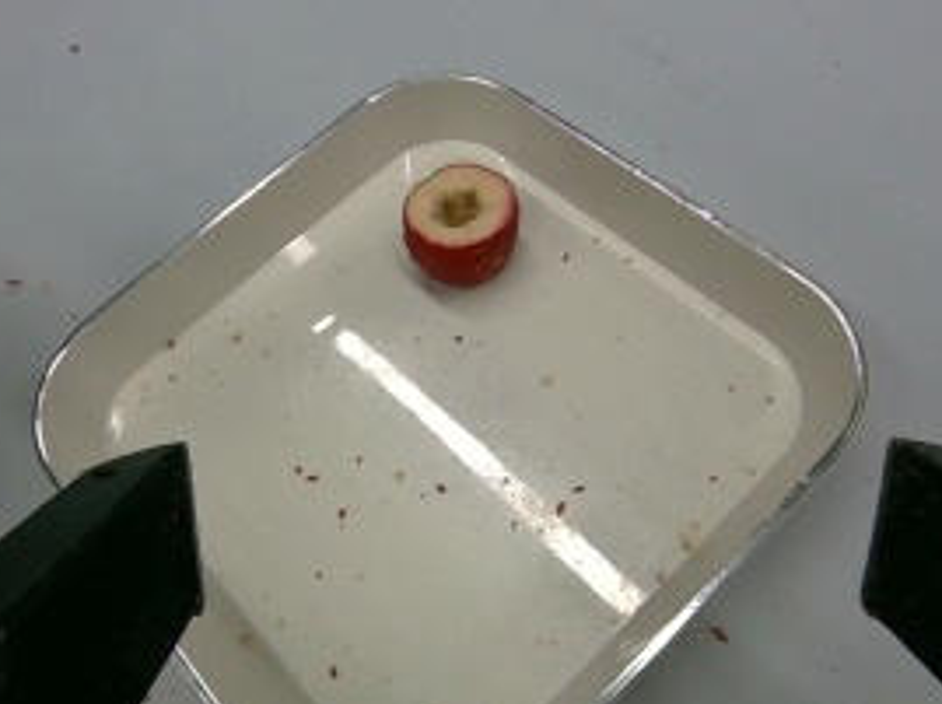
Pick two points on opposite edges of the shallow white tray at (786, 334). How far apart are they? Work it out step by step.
Physical size: about 15.1 cm
Edges: (190, 678), (658, 186)
Size in the image = sqrt((658 - 190)^2 + (678 - 186)^2) = 679 px
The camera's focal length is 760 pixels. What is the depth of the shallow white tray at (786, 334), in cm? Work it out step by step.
Depth = focal length * physical size / size in the image = 760 * 15.1 / 679 = 16.9 cm
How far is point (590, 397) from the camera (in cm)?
17.8
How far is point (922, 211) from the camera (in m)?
0.19
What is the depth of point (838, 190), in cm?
19.5
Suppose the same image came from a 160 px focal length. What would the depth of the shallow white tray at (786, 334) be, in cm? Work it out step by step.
Depth = focal length * physical size / size in the image = 160 * 15.1 / 679 = 3.6 cm
